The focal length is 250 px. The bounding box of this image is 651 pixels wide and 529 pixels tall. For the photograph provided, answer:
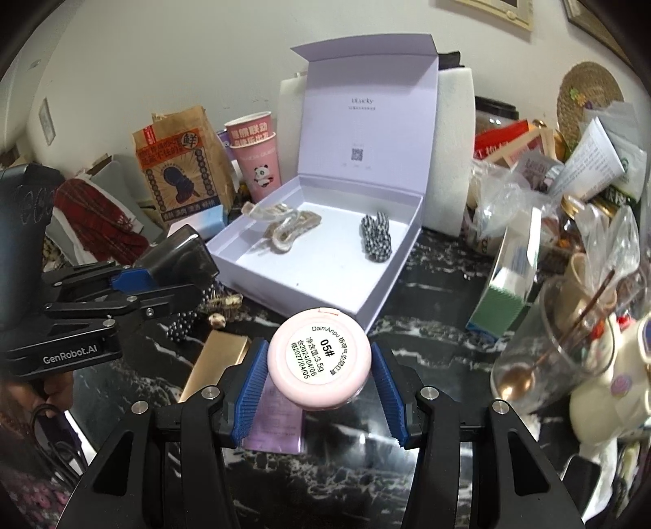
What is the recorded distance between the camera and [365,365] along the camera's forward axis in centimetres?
10.4

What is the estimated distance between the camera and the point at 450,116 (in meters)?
0.251

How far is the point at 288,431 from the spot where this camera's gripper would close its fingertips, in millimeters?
105

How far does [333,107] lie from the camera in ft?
1.103

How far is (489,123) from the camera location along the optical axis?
12.99 inches

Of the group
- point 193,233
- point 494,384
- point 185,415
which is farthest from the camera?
point 494,384

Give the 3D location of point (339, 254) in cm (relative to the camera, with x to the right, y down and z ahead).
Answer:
(2.5, -3.1, 33.8)

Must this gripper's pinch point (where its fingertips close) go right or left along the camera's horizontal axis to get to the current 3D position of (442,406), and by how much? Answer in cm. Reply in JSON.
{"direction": "right", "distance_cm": 3.9}

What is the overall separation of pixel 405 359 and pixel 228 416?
196 millimetres

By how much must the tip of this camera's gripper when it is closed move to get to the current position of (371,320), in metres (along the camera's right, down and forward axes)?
(0.052, 0.009, 0.128)

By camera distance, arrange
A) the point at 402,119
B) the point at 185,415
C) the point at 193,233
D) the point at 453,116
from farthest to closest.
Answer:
1. the point at 402,119
2. the point at 453,116
3. the point at 193,233
4. the point at 185,415

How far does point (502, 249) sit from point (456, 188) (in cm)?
12.1

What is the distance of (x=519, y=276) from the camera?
18.0 centimetres

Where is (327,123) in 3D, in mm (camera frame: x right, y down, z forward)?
(11, -250, 353)

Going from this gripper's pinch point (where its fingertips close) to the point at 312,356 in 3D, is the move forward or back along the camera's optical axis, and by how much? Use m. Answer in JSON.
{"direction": "back", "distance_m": 0.022}

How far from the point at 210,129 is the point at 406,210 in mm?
388

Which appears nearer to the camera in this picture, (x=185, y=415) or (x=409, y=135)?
(x=185, y=415)

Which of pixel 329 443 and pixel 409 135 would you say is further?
pixel 409 135

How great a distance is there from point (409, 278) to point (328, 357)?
22.0 cm

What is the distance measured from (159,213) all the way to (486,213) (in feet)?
1.861

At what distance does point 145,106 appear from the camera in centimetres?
60.4

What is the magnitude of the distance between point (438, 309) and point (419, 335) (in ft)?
0.137

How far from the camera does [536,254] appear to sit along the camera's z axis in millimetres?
149

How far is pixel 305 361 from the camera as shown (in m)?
0.107

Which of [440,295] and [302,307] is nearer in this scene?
[302,307]

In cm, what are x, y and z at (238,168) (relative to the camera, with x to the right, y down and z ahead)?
(-19.4, -25.7, 52.8)

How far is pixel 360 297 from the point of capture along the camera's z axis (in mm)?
284
